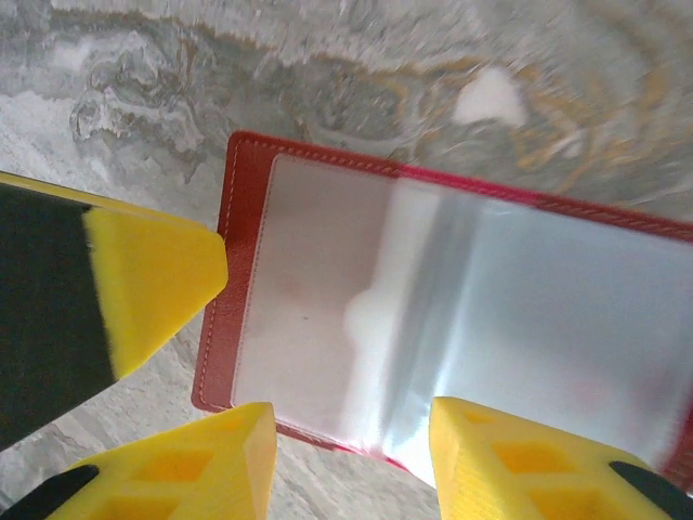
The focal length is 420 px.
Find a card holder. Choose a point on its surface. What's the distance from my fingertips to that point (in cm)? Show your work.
Where the fingertips would meet: at (352, 420), depth: about 9.3 cm
Card holder: at (393, 286), depth: about 13.8 cm
Ahead = object depth - fingertip depth = 13.8 - 9.3 = 4.5 cm
Right of the fingertips: about 1.4 cm
Down from the fingertips: about -2.7 cm
Distance = sqrt(ahead^2 + right^2 + down^2) = sqrt(4.5^2 + 1.4^2 + (-2.7)^2) = 5.4 cm
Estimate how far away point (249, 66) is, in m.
0.17
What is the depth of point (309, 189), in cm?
14.5
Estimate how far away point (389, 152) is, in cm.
14.6
